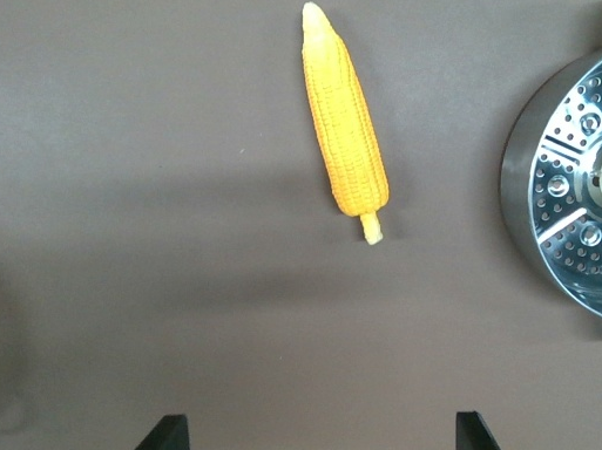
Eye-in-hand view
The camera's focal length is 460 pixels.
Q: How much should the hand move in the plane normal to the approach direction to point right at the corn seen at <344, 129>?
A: 0.005 meters right, 0.138 meters up
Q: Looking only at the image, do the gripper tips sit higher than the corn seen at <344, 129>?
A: no
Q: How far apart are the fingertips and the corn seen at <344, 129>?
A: 0.268 meters
